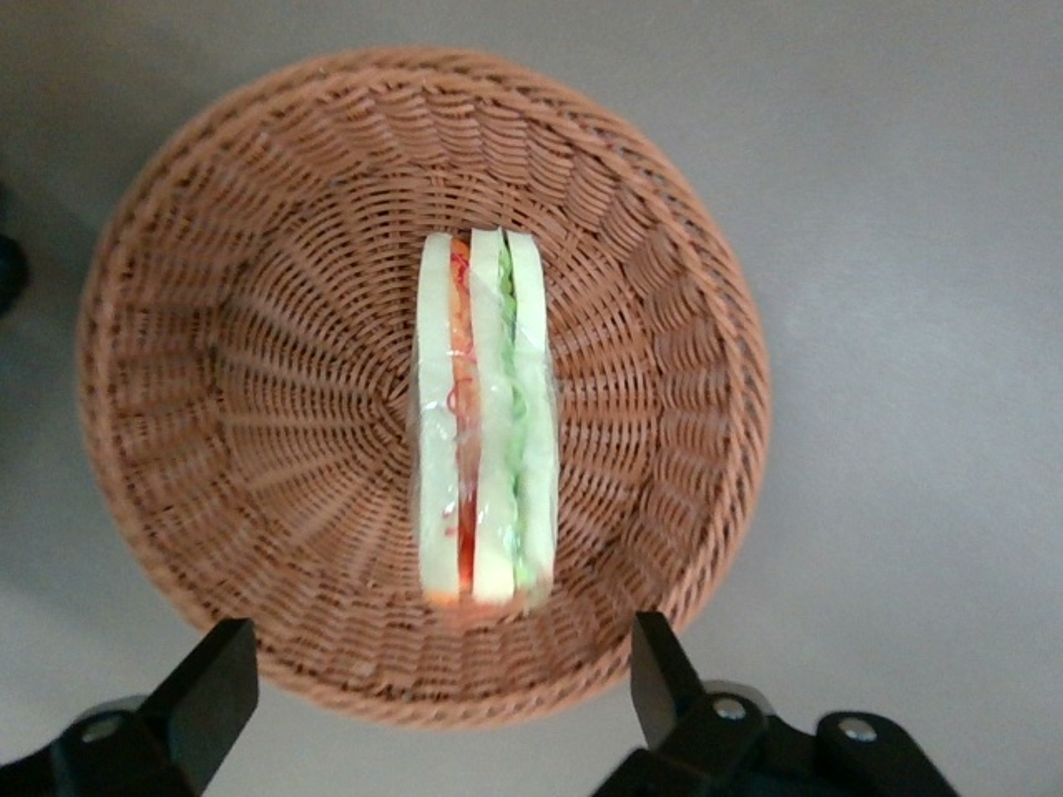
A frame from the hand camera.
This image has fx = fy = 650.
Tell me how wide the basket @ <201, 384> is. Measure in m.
0.288 m
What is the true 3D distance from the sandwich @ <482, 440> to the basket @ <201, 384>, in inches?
6.2 in
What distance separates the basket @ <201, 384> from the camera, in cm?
30.9 cm
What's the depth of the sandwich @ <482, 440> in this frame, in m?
0.241 m
